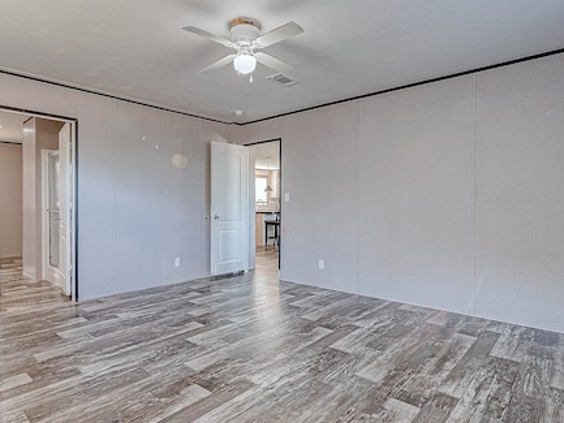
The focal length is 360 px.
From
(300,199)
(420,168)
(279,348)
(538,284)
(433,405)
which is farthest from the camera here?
(300,199)

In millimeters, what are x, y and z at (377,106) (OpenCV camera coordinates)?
(1211, -1376, 4841)

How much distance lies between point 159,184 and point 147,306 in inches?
73.0

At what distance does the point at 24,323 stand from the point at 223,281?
2.73 metres

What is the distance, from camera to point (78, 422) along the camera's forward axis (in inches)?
77.7

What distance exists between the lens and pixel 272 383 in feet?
8.35

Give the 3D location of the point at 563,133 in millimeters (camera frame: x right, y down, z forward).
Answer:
(2631, -742, 3688)

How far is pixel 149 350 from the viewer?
117 inches

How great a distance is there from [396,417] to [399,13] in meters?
2.76

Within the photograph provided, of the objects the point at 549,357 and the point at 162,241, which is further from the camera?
the point at 162,241

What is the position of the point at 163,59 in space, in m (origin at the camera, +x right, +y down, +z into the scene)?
(-1.18, -1.51, 3.47)

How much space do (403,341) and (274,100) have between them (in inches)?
134

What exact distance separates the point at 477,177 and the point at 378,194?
3.69ft

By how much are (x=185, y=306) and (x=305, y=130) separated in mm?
3111

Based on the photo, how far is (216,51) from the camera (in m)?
3.35

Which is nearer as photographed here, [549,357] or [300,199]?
[549,357]

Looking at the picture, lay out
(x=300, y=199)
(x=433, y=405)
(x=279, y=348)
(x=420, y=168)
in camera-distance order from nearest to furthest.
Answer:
(x=433, y=405), (x=279, y=348), (x=420, y=168), (x=300, y=199)

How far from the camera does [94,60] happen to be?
344cm

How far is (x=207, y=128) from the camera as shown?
596 centimetres

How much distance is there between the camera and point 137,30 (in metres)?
2.87

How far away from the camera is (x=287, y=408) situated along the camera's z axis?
7.41ft

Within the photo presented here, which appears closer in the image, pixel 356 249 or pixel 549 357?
pixel 549 357

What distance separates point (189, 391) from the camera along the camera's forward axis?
2.37 meters
